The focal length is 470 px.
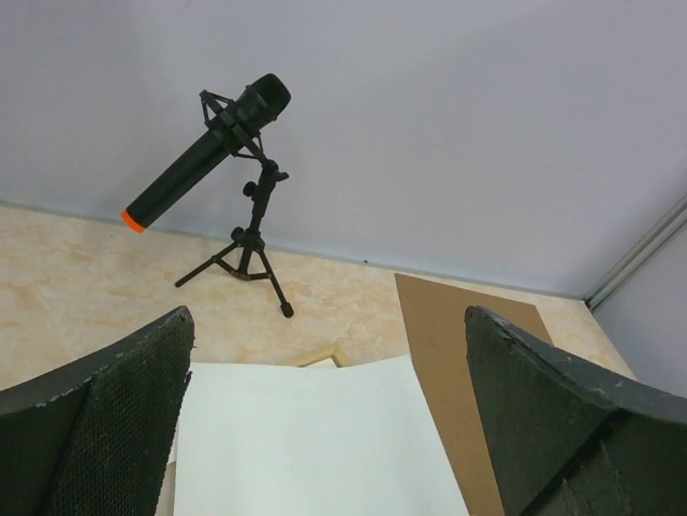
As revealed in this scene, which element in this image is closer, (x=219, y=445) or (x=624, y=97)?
(x=219, y=445)

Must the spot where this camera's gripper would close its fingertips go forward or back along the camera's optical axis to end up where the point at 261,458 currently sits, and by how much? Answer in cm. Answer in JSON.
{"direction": "forward", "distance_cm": 36.0}

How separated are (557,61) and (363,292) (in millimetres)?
444

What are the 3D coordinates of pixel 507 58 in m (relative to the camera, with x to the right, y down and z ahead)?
(0.225, -0.274, 0.642)

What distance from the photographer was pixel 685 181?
0.85 meters

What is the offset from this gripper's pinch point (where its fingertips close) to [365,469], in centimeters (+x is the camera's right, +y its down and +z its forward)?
(3.0, 22.9, 39.7)

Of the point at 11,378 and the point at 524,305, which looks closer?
the point at 11,378

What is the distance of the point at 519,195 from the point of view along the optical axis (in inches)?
32.03

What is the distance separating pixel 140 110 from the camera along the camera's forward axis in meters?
0.61

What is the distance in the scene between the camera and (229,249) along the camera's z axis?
2.123ft

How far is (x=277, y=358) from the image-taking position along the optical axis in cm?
61.6

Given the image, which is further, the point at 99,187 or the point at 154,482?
the point at 99,187

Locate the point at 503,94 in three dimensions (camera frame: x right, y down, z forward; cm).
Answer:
(23.2, -23.8, 67.9)

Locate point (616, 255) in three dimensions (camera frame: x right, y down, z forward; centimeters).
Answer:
(56.1, -0.5, 96.5)

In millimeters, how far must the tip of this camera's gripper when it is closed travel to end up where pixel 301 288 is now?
581

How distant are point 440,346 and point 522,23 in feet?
1.56

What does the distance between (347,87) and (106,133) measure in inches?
13.13

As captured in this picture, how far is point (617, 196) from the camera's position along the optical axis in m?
0.85

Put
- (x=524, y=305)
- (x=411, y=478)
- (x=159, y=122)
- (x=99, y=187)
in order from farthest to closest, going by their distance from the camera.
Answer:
(x=524, y=305)
(x=99, y=187)
(x=159, y=122)
(x=411, y=478)

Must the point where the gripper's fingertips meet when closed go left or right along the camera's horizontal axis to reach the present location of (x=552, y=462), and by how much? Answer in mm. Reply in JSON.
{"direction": "right", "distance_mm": 46}

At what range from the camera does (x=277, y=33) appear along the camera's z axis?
0.57 metres

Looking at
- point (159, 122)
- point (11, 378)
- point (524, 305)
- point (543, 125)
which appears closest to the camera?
point (11, 378)

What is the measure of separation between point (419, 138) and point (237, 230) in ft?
1.00

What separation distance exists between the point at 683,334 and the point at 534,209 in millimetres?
367

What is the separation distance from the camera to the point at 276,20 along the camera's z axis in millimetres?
563

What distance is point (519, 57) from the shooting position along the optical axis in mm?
645

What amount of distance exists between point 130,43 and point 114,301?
0.32 m
